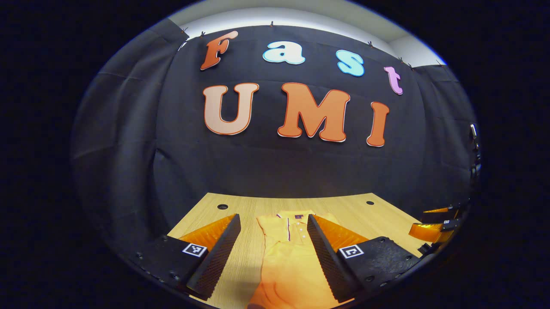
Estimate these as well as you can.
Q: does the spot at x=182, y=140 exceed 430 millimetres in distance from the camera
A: Yes.
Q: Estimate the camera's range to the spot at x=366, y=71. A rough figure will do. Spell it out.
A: Four hundred eighty-nine millimetres.
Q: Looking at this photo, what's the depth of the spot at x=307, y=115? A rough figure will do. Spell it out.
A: Five hundred fifty-eight millimetres.
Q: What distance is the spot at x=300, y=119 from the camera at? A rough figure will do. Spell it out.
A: Five hundred seventy-three millimetres.
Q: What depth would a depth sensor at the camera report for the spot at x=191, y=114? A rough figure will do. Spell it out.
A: Five hundred forty-two millimetres.
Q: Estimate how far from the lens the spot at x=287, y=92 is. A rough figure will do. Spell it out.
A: Five hundred thirty millimetres.
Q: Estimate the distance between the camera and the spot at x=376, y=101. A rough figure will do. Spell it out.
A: Five hundred thirty-one millimetres.
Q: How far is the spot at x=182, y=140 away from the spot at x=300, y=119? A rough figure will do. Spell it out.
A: Five hundred seventy-four millimetres.
